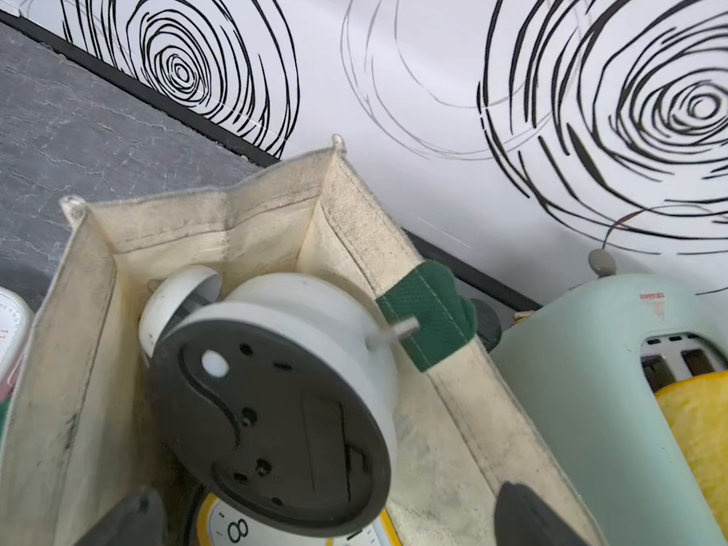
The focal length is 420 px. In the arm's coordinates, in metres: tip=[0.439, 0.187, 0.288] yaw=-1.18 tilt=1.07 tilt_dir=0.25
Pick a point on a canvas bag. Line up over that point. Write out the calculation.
Canvas bag: at (259, 216)
Spot straight below the gripper: (253, 542)
Offset right in the image ≈ -0.022 m
Offset up in the image ≈ 0.120 m
Image right, in the arm's axes = (cos(yaw), sin(yaw)) = (cos(-1.18), sin(-1.18)) = (0.381, -0.925)
Image up, in the arm's axes = (-sin(yaw), cos(yaw)) = (0.925, 0.381)
Move = offset right · image right + offset up · image up = -0.022 · (0.381, -0.925) + 0.120 · (0.925, 0.381) = (0.103, 0.066) m
Goal = tip + move = (0.439, 0.187) + (0.103, 0.066) = (0.542, 0.253) m
Distance to move = √(0.103² + 0.066²) = 0.122 m
Lined up to begin with (within 0.02 m)? 0.122 ≥ 0.02, so no
